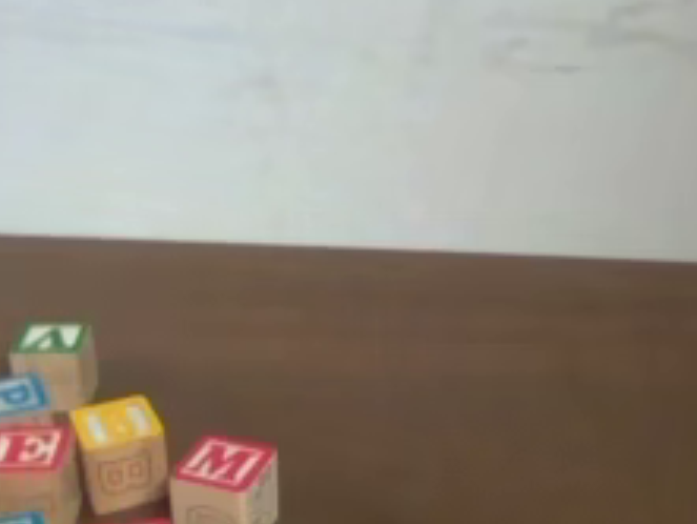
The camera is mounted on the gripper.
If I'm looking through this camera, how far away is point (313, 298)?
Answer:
Maybe 58.0 centimetres.
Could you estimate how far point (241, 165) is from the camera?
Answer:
It's about 62.8 centimetres away.
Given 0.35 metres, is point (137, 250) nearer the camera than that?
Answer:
No.
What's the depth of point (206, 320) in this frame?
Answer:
About 55.3 centimetres.
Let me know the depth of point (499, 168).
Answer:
Roughly 61.6 centimetres from the viewpoint.
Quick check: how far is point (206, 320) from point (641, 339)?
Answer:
Roughly 23.3 centimetres in a straight line.
